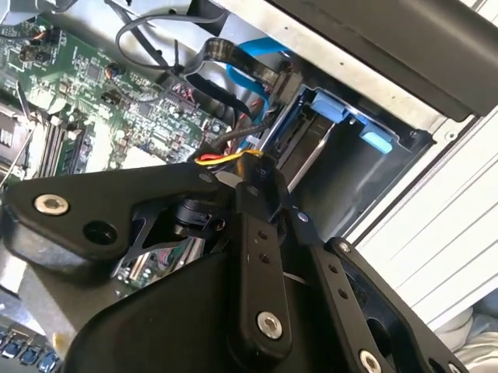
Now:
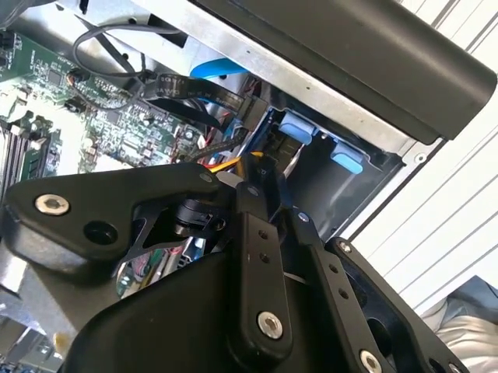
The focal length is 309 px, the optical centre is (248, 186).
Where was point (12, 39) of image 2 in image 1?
[58, 35]
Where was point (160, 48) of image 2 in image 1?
[196, 39]
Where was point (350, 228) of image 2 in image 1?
[378, 208]
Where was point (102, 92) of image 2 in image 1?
[136, 85]
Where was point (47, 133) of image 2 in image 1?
[83, 125]
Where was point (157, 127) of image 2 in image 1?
[186, 121]
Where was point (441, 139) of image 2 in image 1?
[473, 116]
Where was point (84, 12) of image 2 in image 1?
[129, 4]
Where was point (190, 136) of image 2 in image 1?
[217, 129]
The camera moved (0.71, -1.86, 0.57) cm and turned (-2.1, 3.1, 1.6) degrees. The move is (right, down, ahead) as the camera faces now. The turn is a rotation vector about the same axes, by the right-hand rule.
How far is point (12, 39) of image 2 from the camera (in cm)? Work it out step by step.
Same point in image 1: (58, 35)
Lens distortion: small
Corrected for the turn = (58, 35) rotated by (2.1, -3.1, -1.6) degrees = (26, 21)
Disparity in y = 21 - 39 = -18 px
Pixels from centre = 21 - 186 = -165 px
Depth = (focal length · move down - pixels from centre · move ahead) / disparity = (309 · (-1.86) - (-165) · 0.57) / (-18) = (-574.74 - (-94.05)) / (-18) = -480.69 / (-18) = 26.7 cm
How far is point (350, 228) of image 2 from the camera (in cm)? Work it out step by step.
Same point in image 1: (378, 208)
Lens distortion: small
Corrected for the turn = (378, 208) rotated by (2.1, -3.1, -1.6) degrees = (359, 193)
Disparity in y = 193 - 228 = -35 px
Pixels from centre = 193 - 186 = 7 px
Depth = (focal length · move down - pixels from centre · move ahead) / disparity = (309 · (-1.86) - 7 · 0.57) / (-35) = (-574.74 - 3.99) / (-35) = -578.73 / (-35) = 16.5 cm
